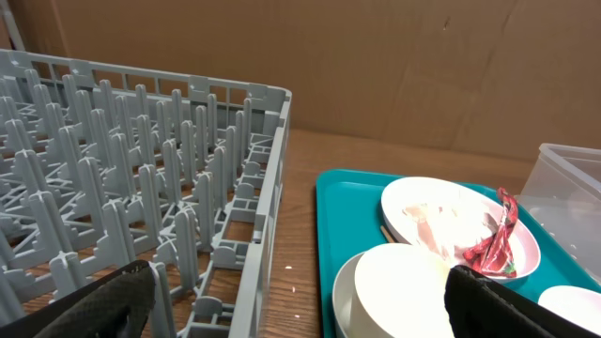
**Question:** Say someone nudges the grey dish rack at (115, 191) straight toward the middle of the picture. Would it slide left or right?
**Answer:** right

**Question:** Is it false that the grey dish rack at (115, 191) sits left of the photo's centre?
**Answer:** no

